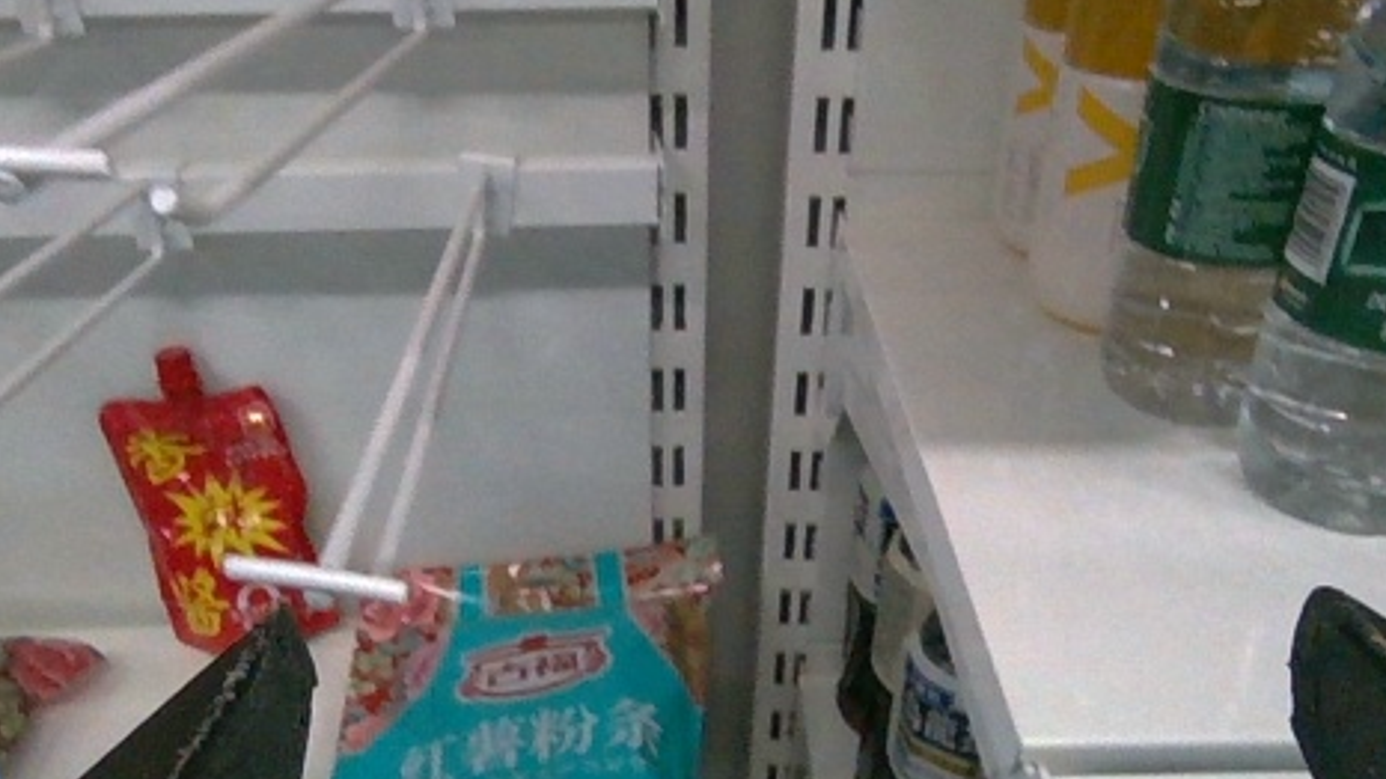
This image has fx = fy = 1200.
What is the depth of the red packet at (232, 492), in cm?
63.7
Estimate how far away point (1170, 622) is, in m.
0.326
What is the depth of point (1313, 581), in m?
0.342
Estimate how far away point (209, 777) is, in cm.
8.0
